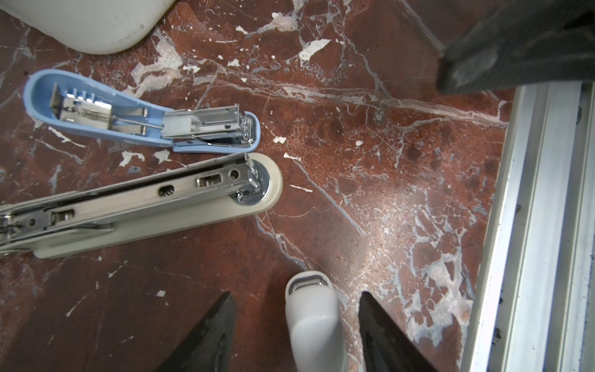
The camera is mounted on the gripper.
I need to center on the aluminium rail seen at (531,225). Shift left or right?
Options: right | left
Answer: right
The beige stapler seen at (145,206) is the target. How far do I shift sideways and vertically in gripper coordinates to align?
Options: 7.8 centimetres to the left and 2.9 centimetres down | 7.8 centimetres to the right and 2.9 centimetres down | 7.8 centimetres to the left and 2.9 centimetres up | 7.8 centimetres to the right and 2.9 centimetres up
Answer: 7.8 centimetres to the left and 2.9 centimetres up
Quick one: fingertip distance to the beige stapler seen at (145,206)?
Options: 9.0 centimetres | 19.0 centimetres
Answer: 9.0 centimetres
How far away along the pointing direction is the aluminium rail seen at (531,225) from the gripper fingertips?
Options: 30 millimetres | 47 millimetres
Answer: 47 millimetres
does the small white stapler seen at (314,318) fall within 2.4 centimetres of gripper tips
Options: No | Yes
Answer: Yes
